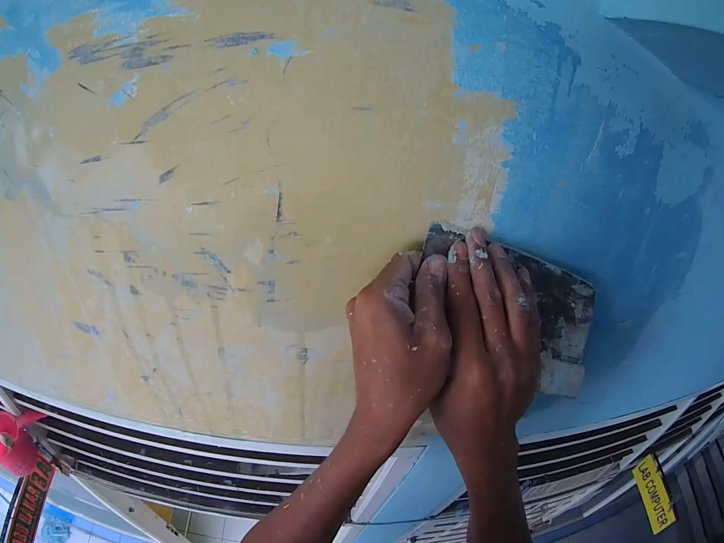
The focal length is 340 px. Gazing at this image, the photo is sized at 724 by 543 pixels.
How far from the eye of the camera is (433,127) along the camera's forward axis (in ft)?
0.71

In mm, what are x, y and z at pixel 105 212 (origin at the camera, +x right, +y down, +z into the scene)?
(-207, -51, 220)

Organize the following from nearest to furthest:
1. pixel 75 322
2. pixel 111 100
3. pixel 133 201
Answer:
pixel 111 100
pixel 133 201
pixel 75 322

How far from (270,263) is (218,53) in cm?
16.4

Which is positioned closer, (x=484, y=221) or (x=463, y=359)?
(x=463, y=359)

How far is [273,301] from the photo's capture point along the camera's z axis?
0.29 metres

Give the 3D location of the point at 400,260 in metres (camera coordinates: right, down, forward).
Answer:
(0.027, -0.008, 0.244)

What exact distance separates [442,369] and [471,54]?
0.689 ft

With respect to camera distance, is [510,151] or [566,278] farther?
[566,278]

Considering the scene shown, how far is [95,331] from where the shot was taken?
0.29 meters

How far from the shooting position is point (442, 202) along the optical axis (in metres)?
0.25

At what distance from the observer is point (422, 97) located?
0.20m

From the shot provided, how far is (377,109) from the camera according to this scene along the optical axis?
0.21 metres

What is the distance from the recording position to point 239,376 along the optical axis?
339mm

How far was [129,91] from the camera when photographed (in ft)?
0.57

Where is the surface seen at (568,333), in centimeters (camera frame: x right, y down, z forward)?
(19.7, 5.5, 27.9)

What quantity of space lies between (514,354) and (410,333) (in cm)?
7.9

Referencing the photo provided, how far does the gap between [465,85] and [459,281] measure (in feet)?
0.46

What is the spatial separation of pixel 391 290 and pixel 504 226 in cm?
11.8

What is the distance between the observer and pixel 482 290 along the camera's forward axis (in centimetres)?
23.5

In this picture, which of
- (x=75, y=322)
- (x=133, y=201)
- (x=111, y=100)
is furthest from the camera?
(x=75, y=322)

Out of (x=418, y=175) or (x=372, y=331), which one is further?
(x=418, y=175)

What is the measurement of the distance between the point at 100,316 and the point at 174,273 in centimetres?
12.1
